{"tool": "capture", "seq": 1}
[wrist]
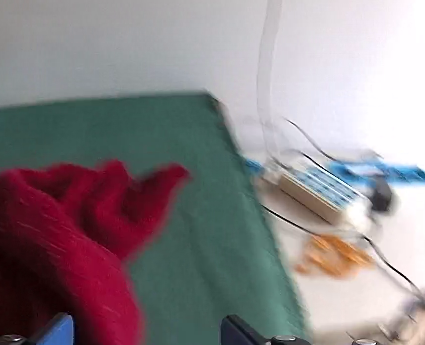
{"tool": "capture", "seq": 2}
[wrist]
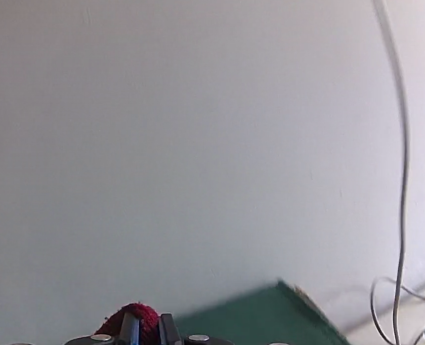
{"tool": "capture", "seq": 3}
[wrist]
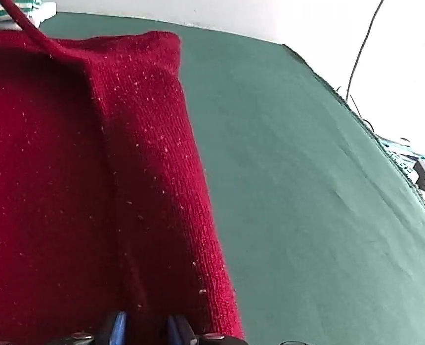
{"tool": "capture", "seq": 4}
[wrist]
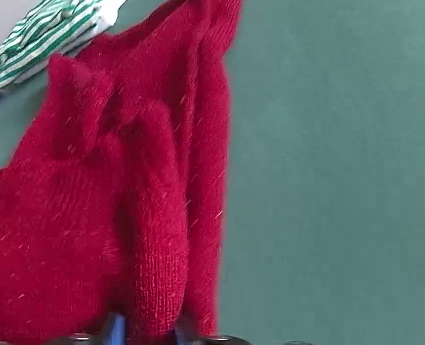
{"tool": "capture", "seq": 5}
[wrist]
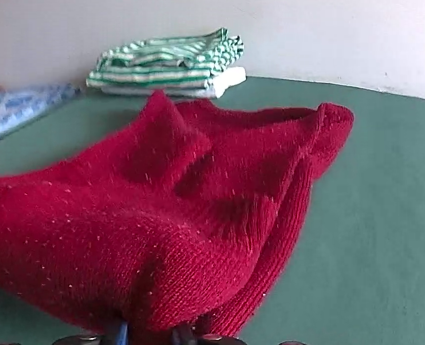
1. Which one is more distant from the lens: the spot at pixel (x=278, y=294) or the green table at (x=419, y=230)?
The green table at (x=419, y=230).
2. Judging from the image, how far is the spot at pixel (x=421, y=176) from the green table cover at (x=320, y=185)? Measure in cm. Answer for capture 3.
51.8 centimeters.
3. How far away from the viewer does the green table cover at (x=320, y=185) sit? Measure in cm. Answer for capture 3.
31.0 centimeters.
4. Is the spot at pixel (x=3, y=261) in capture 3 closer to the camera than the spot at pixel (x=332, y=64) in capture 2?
Yes.
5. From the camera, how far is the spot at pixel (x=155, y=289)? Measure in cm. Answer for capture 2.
44.3 centimeters.
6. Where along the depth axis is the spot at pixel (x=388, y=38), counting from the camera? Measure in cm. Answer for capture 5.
58.9 centimeters.
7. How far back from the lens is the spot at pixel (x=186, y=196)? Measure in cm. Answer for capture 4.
19.5 centimeters.
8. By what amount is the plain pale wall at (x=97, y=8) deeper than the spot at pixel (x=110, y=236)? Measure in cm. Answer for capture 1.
32.3 centimeters.
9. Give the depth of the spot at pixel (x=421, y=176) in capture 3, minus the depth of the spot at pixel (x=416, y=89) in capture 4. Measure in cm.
50.4 centimeters.
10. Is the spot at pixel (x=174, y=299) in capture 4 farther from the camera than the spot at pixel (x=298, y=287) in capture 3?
No.
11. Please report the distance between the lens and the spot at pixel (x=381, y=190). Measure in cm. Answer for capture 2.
51.5 centimeters.
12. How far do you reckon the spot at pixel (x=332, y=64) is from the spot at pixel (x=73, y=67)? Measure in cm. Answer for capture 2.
32.0 centimeters.
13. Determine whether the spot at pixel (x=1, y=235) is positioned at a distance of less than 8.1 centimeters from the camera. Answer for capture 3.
No.
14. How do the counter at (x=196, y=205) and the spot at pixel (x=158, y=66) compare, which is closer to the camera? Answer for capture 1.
The counter at (x=196, y=205).
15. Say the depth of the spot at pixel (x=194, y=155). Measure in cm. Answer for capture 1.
48.8 centimeters.
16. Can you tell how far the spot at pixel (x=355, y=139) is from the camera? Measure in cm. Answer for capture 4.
18.7 centimeters.
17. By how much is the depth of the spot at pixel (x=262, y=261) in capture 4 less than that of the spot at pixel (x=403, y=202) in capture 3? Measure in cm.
16.7 centimeters.
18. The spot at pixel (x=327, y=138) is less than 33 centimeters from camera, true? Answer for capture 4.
Yes.
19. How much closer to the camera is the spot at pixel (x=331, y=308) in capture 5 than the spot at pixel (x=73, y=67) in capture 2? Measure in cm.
14.4 centimeters.
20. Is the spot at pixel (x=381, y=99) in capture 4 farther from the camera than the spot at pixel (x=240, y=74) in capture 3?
No.
